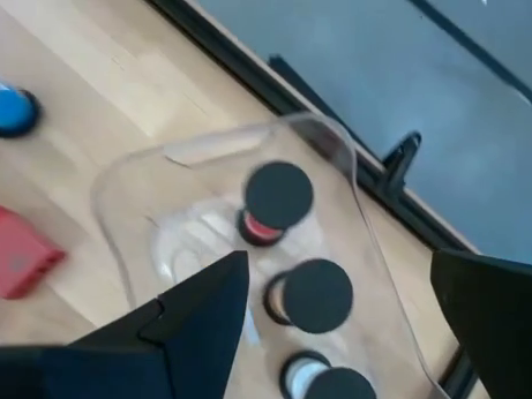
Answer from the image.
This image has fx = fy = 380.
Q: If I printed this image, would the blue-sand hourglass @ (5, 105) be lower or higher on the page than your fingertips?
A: higher
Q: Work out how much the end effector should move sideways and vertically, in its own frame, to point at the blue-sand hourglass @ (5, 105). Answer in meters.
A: left: 0.255 meters and up: 0.026 meters
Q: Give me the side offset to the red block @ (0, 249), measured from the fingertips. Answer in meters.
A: left: 0.233 meters
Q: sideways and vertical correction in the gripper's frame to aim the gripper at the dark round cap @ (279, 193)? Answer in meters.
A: left: 0.030 meters and down: 0.023 meters
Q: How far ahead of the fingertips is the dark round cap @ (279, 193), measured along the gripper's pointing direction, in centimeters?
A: 13.7 centimeters
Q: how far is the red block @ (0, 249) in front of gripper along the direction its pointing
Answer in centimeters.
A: 14.2 centimeters
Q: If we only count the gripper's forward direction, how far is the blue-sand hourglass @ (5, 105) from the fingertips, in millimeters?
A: 211 millimeters
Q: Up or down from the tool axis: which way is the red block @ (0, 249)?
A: down
